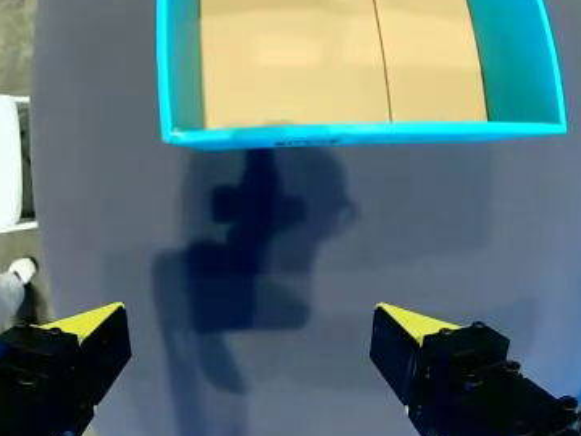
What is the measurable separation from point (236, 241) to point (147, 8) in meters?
0.30

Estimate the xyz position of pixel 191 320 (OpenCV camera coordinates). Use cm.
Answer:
(-11.8, 12.8, 39.2)

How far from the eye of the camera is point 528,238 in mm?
418

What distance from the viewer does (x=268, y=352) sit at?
40.8cm

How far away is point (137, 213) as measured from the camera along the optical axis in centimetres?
36.6

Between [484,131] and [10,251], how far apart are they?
1.63 m

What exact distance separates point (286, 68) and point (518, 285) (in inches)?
17.79

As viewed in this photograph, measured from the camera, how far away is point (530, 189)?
40.6 centimetres

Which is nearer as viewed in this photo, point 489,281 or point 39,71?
point 39,71

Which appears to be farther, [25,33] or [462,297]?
[25,33]

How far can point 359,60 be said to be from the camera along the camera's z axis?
0.35 meters

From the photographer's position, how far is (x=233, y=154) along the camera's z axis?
1.194 feet

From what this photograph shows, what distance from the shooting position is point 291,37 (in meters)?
0.34

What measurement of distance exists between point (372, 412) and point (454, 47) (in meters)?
0.51

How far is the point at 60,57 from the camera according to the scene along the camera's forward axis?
0.32 meters

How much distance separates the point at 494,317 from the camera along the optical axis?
433 mm

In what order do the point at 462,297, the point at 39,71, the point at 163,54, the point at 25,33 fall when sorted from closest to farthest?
the point at 163,54 → the point at 39,71 → the point at 462,297 → the point at 25,33

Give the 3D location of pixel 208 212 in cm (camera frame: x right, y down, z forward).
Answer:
(-9.0, -0.6, 37.2)

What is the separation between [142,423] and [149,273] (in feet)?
0.85

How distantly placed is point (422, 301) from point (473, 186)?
0.16 m

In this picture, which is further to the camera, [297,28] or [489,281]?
[489,281]

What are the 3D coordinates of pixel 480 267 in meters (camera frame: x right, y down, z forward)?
(0.261, 0.073, 0.416)

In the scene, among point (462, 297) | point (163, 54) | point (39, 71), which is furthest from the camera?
point (462, 297)
